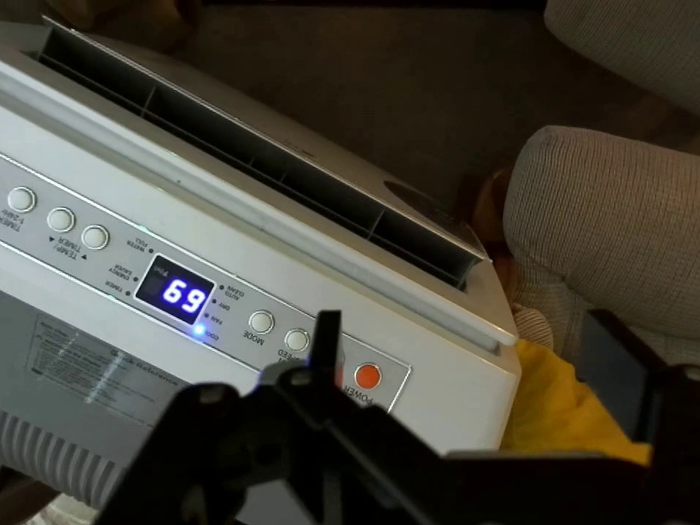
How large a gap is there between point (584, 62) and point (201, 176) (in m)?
0.92

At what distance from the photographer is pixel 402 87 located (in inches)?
40.67

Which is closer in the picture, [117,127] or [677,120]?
[117,127]

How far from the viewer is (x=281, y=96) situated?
1.03 m

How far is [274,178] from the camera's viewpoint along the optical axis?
479 mm

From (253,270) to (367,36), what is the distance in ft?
2.65

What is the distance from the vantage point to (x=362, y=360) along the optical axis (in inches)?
13.69

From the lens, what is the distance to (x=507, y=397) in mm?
358

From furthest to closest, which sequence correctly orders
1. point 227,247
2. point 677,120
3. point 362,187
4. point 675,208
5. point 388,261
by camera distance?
point 677,120 > point 675,208 > point 362,187 > point 388,261 > point 227,247

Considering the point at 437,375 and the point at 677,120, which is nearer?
the point at 437,375

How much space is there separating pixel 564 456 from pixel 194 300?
28.2 centimetres

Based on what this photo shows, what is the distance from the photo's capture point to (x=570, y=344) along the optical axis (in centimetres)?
73.3

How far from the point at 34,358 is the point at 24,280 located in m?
0.07

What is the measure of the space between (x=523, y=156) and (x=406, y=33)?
0.44 metres

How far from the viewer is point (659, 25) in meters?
0.72

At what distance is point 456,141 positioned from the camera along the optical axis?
1050 millimetres

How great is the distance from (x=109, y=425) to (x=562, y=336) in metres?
0.57

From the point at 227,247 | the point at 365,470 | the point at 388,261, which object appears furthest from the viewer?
the point at 388,261

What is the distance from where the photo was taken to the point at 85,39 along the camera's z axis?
451 millimetres

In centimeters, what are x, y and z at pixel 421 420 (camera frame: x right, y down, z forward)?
(4.7, 10.5, 35.4)

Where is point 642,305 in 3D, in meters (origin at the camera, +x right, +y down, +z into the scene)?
(0.394, 0.058, 0.708)

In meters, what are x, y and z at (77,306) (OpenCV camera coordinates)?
(-0.170, 0.028, 0.340)

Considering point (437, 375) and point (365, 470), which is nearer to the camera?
point (365, 470)
